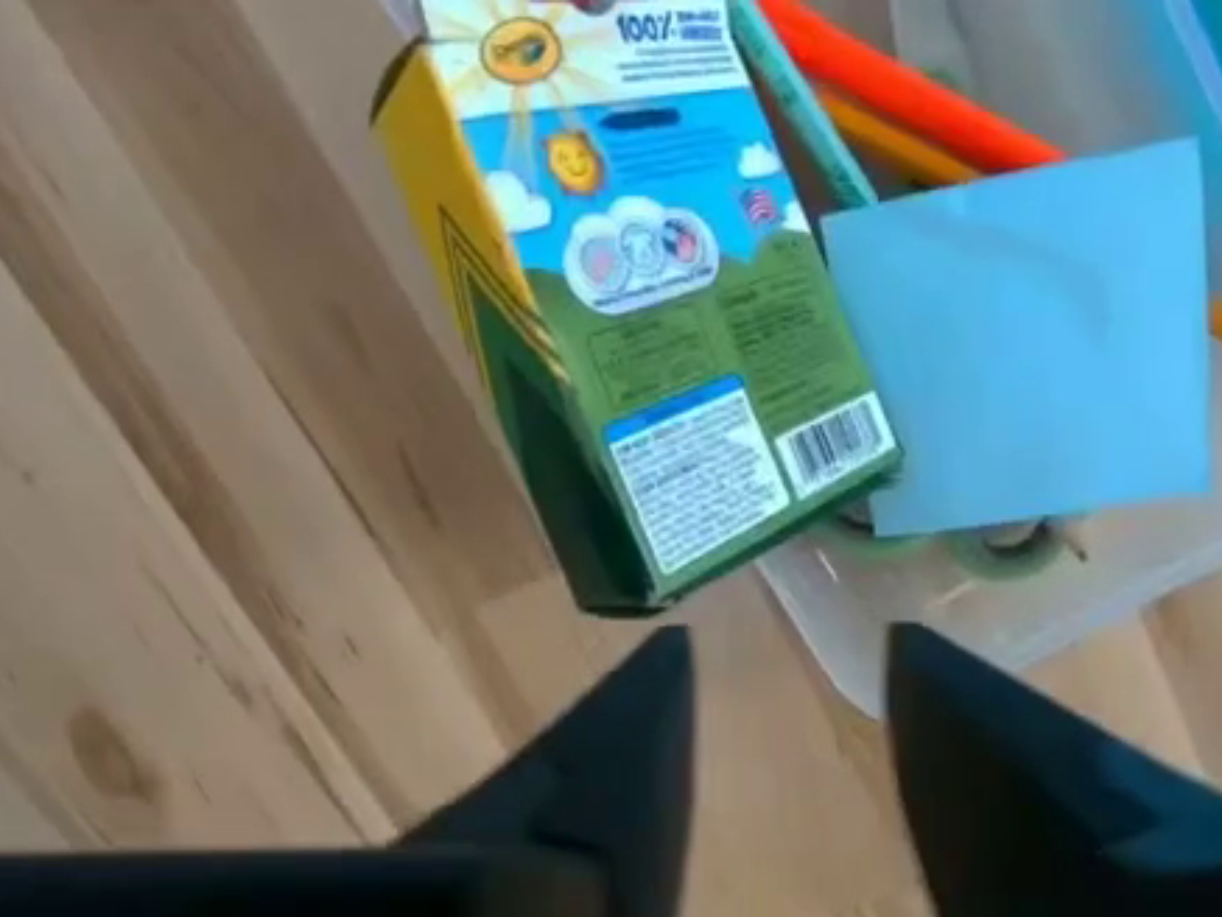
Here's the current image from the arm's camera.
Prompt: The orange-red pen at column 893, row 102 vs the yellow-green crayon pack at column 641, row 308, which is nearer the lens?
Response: The yellow-green crayon pack.

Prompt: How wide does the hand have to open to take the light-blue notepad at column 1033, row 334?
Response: Approximately 2.6 inches.

